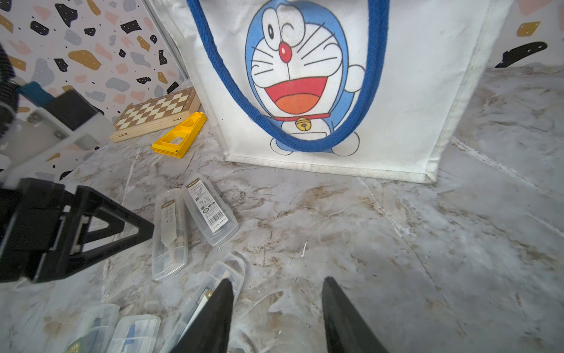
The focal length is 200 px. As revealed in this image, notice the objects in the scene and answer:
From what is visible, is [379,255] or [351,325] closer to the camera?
[351,325]

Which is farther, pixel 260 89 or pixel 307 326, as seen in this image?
pixel 260 89

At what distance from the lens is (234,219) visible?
10.46 inches

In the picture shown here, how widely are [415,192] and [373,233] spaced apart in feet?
0.238

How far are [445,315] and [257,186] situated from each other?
0.241 m

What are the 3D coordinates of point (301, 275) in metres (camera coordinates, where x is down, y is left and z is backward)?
(0.100, -0.026, -0.212)

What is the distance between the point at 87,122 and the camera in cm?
18.6

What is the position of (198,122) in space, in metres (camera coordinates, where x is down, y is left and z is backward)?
(-0.112, 0.182, -0.453)

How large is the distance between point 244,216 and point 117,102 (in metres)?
0.613

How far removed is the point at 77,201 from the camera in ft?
0.535

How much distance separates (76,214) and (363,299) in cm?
25.4

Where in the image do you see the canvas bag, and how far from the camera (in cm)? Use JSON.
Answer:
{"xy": [428, 91], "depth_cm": 18.0}

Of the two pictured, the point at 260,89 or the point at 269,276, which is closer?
the point at 269,276

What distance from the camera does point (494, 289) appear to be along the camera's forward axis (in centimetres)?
16.6

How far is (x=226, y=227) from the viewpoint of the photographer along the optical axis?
0.258 meters

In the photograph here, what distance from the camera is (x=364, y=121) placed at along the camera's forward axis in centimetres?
21.9

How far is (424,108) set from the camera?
192 mm

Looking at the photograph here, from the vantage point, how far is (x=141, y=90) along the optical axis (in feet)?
2.143
